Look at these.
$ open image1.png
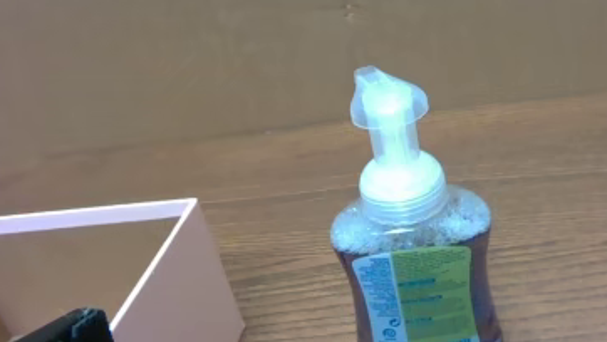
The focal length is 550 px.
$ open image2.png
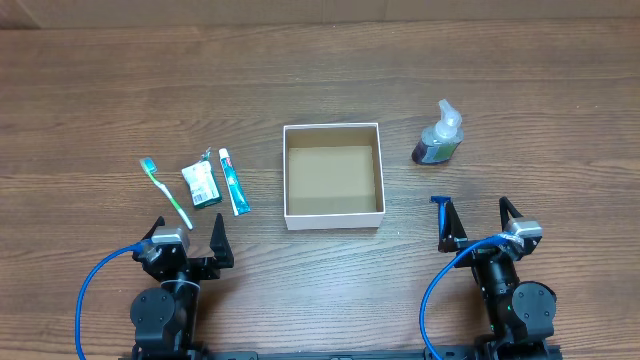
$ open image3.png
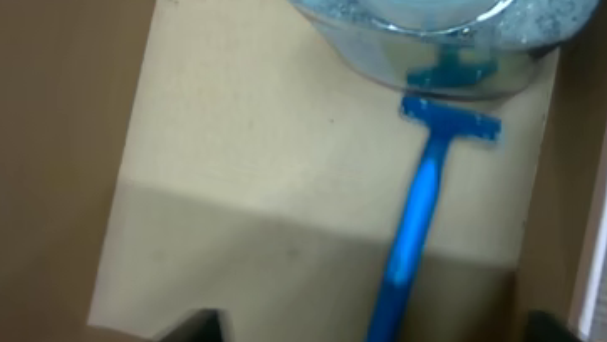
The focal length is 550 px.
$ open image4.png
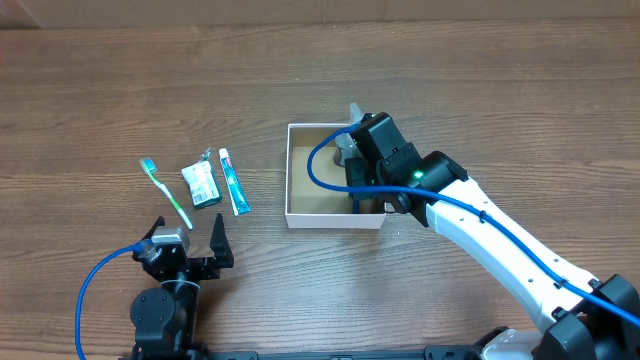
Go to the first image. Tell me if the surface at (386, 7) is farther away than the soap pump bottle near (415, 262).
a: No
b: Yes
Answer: b
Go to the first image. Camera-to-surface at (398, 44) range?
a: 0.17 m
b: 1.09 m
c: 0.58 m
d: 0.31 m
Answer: c
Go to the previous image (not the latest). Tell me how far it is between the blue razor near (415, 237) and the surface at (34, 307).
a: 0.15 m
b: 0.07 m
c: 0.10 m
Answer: a
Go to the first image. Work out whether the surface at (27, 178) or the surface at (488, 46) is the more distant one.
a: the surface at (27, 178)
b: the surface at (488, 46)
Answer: a
